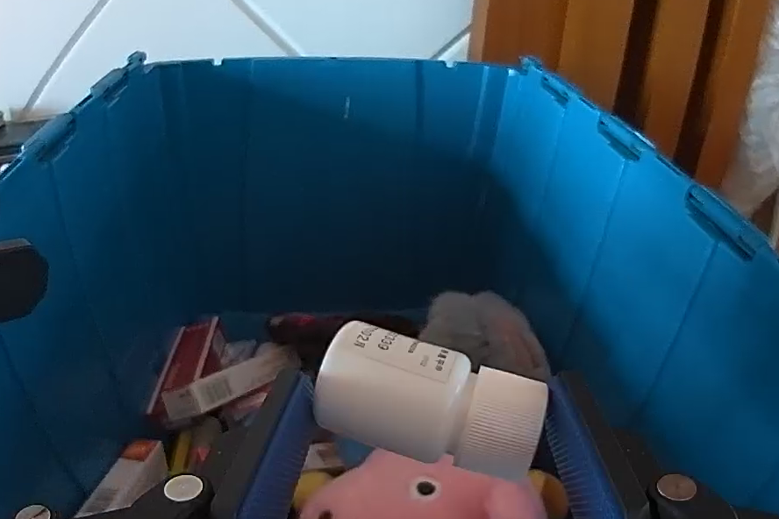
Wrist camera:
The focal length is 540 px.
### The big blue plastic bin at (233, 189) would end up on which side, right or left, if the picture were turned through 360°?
Left

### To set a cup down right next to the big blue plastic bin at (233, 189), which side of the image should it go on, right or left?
Left

